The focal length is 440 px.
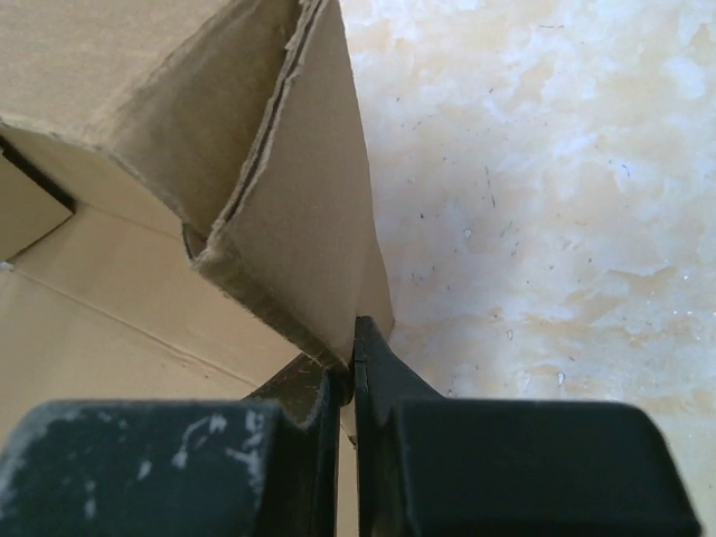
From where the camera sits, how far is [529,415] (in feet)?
0.111

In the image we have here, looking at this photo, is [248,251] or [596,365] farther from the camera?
[596,365]

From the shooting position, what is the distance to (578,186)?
221 mm

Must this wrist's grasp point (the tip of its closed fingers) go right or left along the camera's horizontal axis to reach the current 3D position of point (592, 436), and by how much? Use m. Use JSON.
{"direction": "right", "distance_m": 0.021}

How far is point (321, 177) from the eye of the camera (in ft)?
0.309

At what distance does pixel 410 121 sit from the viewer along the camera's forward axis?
0.255m

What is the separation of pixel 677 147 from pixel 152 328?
292 mm

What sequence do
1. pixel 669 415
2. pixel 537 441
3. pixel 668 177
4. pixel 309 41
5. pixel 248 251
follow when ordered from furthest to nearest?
pixel 668 177, pixel 669 415, pixel 309 41, pixel 248 251, pixel 537 441

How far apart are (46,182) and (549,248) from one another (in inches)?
11.64

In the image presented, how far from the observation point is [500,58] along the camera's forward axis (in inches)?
9.76

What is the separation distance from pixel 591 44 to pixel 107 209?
29.7 centimetres

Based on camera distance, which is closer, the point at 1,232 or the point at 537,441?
the point at 537,441

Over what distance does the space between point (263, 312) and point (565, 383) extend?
0.588 feet

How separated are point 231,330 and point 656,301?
213mm

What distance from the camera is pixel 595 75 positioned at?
23.1 cm

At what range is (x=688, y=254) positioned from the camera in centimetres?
20.2

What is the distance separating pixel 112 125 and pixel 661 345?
22.7cm

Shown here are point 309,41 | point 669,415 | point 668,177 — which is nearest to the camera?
point 309,41

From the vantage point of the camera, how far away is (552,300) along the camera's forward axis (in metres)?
0.213

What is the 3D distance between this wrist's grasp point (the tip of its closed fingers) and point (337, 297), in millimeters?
45

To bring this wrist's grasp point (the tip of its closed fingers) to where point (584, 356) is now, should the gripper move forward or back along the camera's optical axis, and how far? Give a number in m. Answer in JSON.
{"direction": "forward", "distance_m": 0.055}

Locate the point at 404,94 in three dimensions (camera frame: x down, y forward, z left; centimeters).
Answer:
(-10.5, 26.0, -2.8)

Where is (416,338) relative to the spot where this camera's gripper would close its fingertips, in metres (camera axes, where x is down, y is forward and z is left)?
(0.014, 0.078, -0.034)

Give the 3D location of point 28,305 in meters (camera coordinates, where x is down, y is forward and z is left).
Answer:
(0.021, 0.265, 0.202)

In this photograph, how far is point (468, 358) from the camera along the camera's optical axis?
0.218m

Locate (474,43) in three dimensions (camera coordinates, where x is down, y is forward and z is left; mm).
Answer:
(-134, 254, -68)

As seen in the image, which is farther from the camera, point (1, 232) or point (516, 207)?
point (1, 232)
